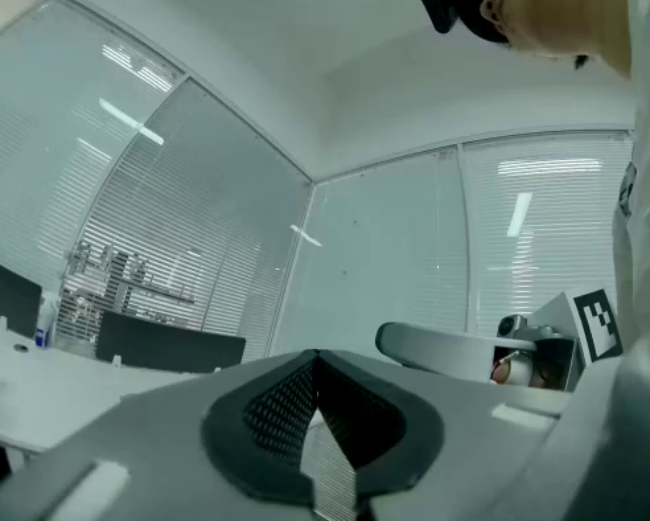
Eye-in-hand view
The camera is separated from point 229,164 by forty-four inches.
For point 315,155 versus point 463,279, closer to the camera is point 463,279.
Between point 485,154 and point 334,191, the greater distance from the camera belongs to point 334,191.
Taking point 453,197 as the reference, point 321,165 is farther away by thirty-one inches.
Taking depth into account, point 485,154 and point 334,191 are forty-two inches apart.
